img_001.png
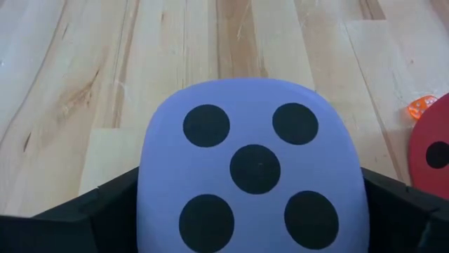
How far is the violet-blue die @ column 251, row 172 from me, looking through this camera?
The violet-blue die @ column 251, row 172 sits about 72 millimeters away.
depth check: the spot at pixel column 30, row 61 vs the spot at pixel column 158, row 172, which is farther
The spot at pixel column 30, row 61.
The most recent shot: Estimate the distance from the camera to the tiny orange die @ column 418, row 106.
Around 174 millimeters.
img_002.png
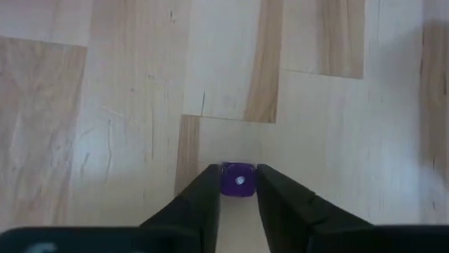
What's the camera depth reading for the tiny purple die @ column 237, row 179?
Close to 102 millimeters.
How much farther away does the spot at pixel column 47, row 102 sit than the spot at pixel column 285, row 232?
30 millimeters more distance.
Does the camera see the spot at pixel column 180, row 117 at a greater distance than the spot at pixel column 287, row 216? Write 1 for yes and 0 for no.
1
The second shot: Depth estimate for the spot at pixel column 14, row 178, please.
That's 99 millimeters.
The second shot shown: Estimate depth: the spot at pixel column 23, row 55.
103 millimeters, roughly.
